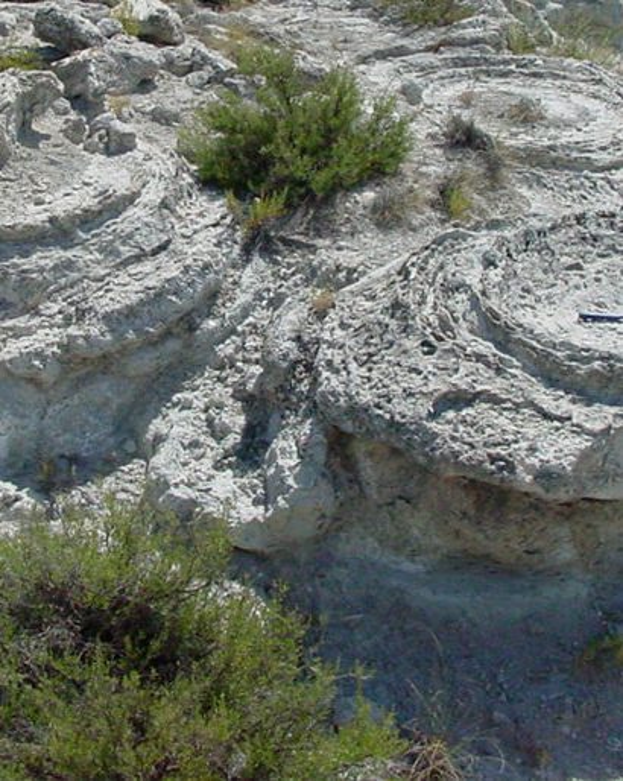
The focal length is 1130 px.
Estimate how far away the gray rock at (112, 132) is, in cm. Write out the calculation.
Endpoints: (89, 134), (137, 135)
True size ≈ 30.1 cm
Apparent size = √((137 - 89)² + (135 - 134)²) = 48 px
Depth = focal length × true size / apparent size = 1130 × 30.1 / 48 = 708.6 cm
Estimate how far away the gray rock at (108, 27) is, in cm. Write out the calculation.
Endpoints: (103, 17), (114, 35)
True size ≈ 16.8 cm
Apparent size = √((114 - 103)² + (35 - 17)²) = 21 px
Depth = focal length × true size / apparent size = 1130 × 16.8 / 21 = 904.0 cm
